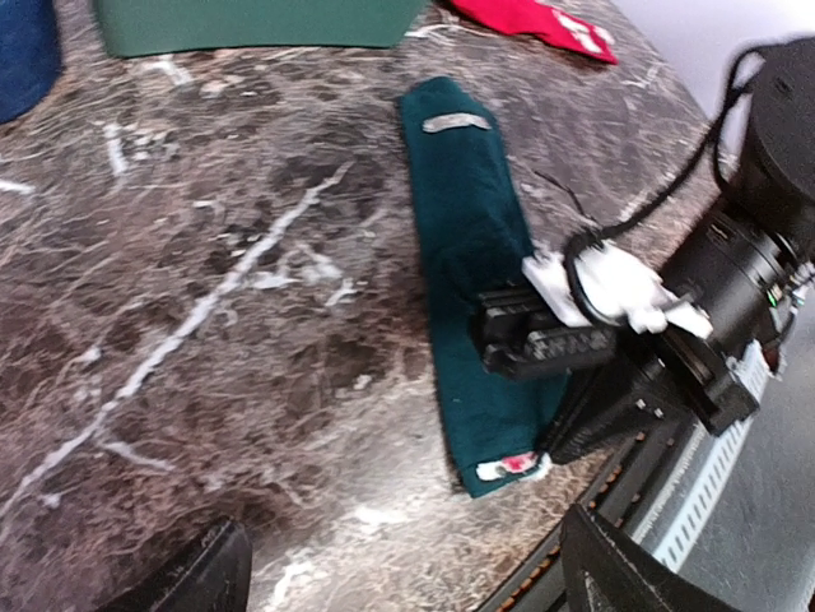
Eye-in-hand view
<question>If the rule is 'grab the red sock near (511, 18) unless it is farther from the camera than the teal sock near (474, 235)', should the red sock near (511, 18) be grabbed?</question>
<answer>No</answer>
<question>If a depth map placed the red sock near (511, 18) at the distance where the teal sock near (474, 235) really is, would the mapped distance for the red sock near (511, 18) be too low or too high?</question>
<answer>Too low</answer>
